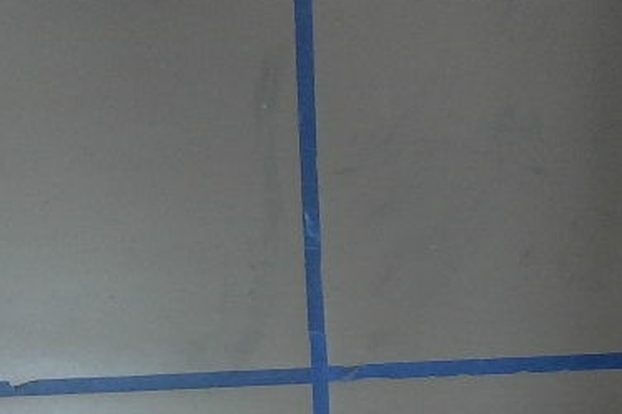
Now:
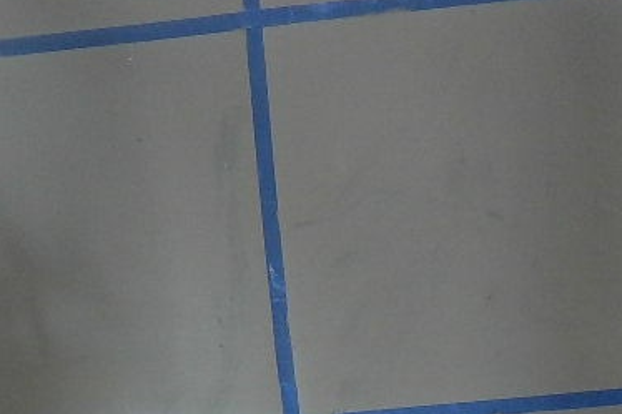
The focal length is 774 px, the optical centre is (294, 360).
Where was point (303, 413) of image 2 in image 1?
[331, 362]
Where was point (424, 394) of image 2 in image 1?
[453, 349]
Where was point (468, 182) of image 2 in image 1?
[512, 135]
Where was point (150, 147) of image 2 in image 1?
[187, 82]
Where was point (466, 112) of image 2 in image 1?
[516, 61]
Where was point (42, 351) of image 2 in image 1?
[70, 289]
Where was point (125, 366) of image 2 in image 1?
[154, 308]
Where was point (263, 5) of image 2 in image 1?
out of view
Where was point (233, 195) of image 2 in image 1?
[271, 137]
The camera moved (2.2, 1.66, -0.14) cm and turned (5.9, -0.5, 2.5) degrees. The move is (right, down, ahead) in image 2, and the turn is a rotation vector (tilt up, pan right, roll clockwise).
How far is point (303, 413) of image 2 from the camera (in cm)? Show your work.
Match in image 1: (331, 362)
Lens distortion: small
Without the rotation = (331, 362) rotated by (-5.9, 0.5, -2.5) degrees = (340, 440)
Disparity in x = 340 - 303 = 37 px
Pixels from centre = 340 - 294 = 46 px
Depth = (focal length * move right - pixels from centre * move ahead) / disparity = (774 * 2.2 - 46 * (-0.14)) / 37 = (1702.8 - (-6.44)) / 37 = 1709.24 / 37 = 46.2 cm
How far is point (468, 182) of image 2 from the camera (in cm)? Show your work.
Match in image 1: (512, 135)
Lens distortion: small
Without the rotation = (512, 135) rotated by (-5.9, 0.5, -2.5) degrees = (506, 210)
Disparity in x = 506 - 468 = 38 px
Pixels from centre = 506 - 294 = 212 px
Depth = (focal length * move right - pixels from centre * move ahead) / disparity = (774 * 2.2 - 212 * (-0.14)) / 38 = (1702.8 - (-29.68)) / 38 = 1732.48 / 38 = 45.6 cm
